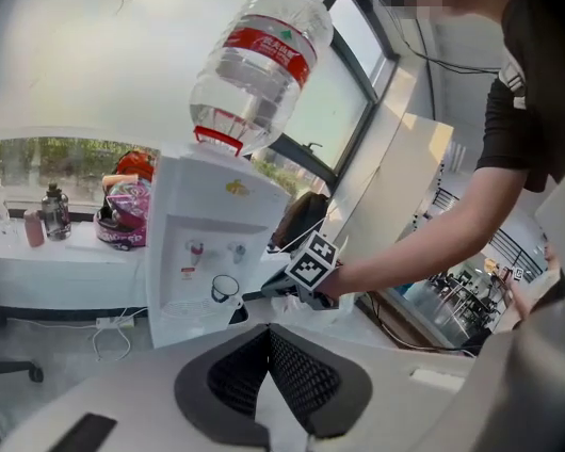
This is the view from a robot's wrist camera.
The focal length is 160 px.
Distance, point column 272, row 194 to the cup at column 226, row 287, in cm? A rough figure will do. Say it as you would aloud.
Answer: thirty-two centimetres
What depth does the camera see point column 272, row 194 at, in cm? A rough figure will do. Say it as you would aloud.
Answer: thirty-seven centimetres
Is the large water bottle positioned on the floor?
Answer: No, the large water bottle is mounted upside down on top of the dispenser.
Which is farther from the spot the photo was taken from, point column 365, row 147 or the cup at column 226, row 287?
Answer: point column 365, row 147
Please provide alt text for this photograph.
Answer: A person's arm extends toward a white water dispenser in a bright room, with black gripper fingers in the foreground.
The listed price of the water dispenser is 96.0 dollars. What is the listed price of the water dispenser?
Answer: The listed price of the water dispenser is 96.0 dollars.
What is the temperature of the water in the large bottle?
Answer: The photo cannot show this.
